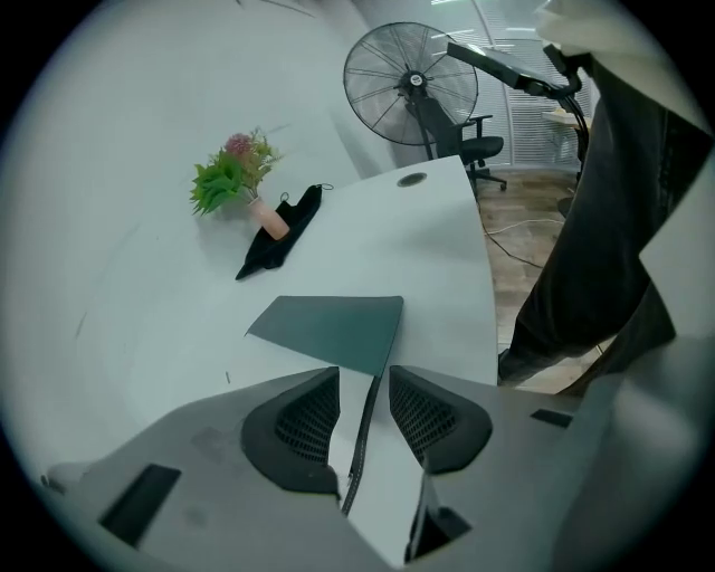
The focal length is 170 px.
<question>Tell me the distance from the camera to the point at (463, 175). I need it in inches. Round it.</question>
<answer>10 inches</answer>
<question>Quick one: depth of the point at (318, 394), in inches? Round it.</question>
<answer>3 inches</answer>
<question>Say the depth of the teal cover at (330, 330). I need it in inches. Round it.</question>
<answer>7 inches</answer>
